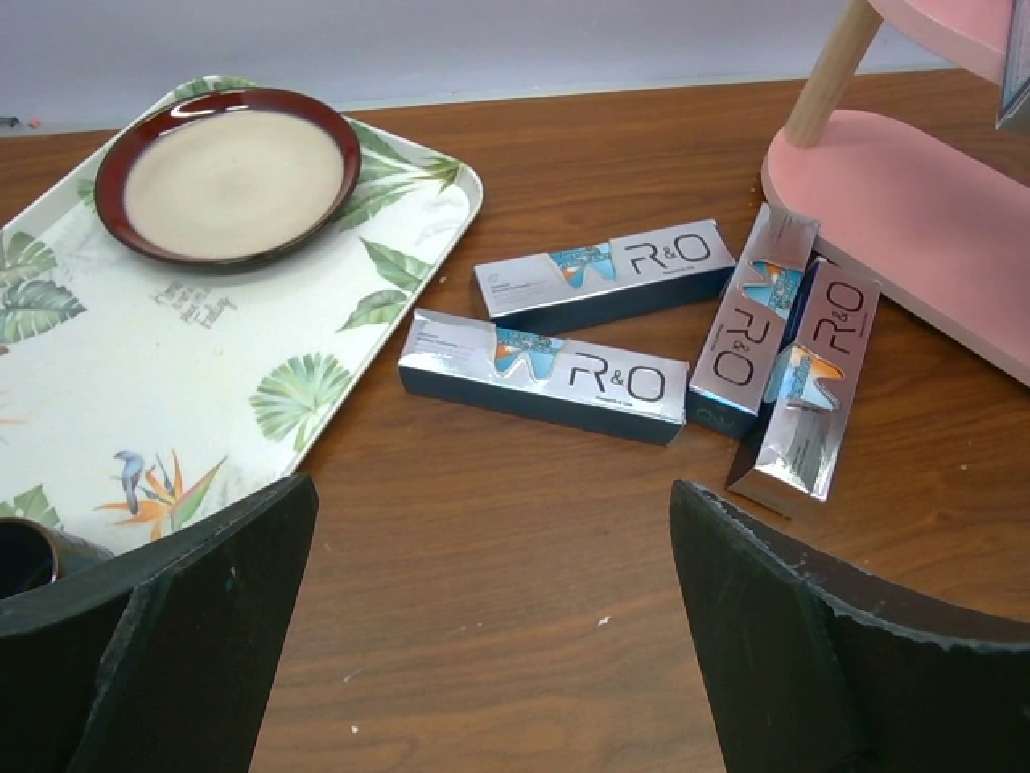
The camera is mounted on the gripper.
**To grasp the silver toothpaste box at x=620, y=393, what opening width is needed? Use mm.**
about 54 mm

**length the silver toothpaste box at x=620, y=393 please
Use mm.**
about 182 mm

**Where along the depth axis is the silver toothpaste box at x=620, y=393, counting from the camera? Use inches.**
about 15.8 in

